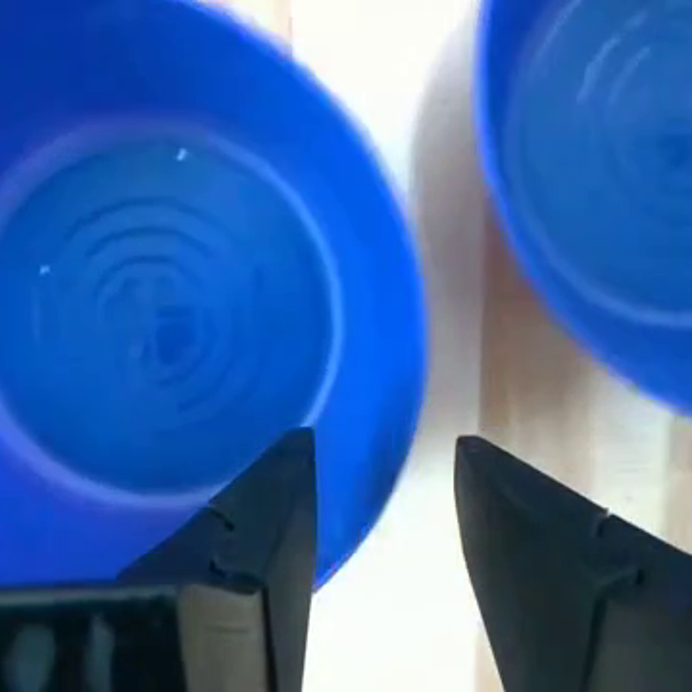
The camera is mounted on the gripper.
Need the left-right offset of the blue bowl seen at (x=72, y=279) wrt the fingertips.
A) left 7.3 centimeters B) right 7.3 centimeters
A)
tell me up or down in the wrist image to point at the blue bowl seen at (x=72, y=279)
A) up B) down
A)
